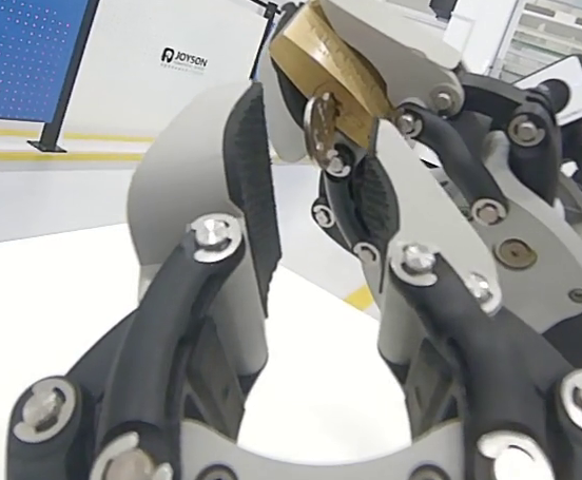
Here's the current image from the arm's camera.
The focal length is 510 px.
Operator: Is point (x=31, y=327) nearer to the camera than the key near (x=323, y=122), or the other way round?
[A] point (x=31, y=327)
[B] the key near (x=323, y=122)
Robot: B
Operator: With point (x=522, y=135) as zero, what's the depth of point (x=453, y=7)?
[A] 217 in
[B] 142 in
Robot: B
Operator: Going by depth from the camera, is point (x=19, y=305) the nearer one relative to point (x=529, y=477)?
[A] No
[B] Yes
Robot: A
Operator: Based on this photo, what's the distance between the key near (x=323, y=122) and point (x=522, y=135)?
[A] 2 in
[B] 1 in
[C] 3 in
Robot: C
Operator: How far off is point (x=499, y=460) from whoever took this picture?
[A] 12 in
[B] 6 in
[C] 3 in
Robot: C
